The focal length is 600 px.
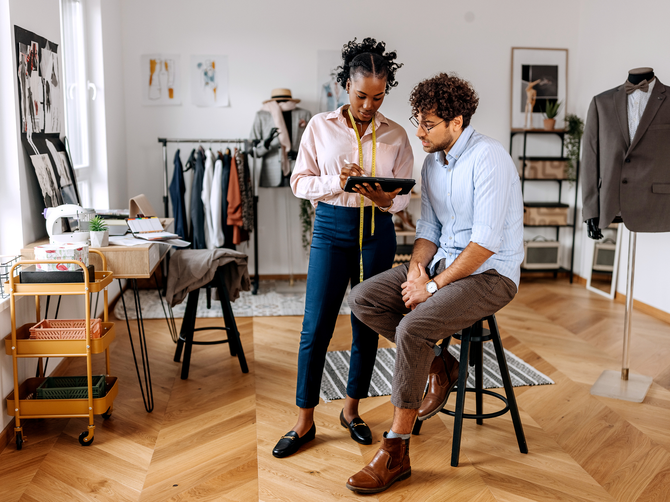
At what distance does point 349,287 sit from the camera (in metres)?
5.57

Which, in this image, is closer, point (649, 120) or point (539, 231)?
point (649, 120)

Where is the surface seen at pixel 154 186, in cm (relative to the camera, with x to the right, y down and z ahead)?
(-154, -55, 512)

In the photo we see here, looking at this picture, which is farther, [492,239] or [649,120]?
[649,120]

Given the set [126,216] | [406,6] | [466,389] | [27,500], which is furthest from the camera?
[406,6]

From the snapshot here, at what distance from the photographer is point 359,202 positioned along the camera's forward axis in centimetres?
214

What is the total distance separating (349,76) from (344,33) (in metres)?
3.28

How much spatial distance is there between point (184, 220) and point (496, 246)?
331 cm

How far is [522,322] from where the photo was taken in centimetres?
405

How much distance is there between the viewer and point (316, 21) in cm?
508

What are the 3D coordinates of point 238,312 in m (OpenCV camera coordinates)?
(-0.68, 0.43, 4.25)

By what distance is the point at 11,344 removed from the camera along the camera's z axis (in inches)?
86.5

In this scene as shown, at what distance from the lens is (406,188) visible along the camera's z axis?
2.05 m

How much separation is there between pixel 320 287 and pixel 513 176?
2.54ft

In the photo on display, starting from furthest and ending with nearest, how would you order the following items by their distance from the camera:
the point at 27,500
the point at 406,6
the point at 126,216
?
the point at 406,6, the point at 126,216, the point at 27,500

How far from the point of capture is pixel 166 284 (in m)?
2.95

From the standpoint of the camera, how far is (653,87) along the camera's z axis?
2.86 meters

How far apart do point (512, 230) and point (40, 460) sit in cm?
185

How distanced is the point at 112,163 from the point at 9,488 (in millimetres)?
2896

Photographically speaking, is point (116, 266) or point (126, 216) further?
point (126, 216)

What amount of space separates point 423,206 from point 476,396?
84 centimetres

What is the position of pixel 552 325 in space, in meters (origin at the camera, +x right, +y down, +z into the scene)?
(1.45, 0.50, 3.99)

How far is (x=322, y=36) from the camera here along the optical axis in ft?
16.8
